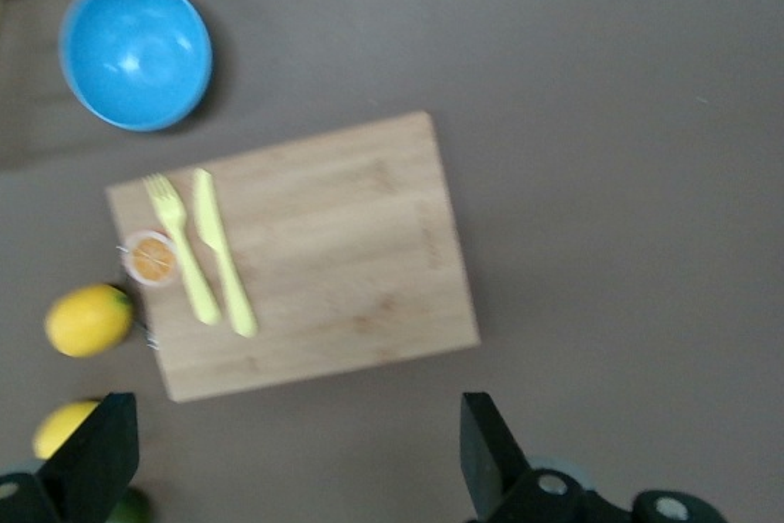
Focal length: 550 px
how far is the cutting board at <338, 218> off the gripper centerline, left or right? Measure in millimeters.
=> right by 13
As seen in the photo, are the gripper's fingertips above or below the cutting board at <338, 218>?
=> below
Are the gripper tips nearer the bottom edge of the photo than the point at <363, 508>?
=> no
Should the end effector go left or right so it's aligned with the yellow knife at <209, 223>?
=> left
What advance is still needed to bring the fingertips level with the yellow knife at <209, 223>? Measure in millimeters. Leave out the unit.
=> 388
